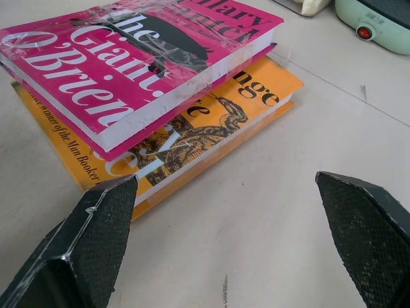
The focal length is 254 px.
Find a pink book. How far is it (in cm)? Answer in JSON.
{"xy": [129, 58], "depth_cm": 20.8}
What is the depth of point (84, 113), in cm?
16.4
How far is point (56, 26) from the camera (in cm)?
23.0
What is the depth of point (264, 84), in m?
0.26
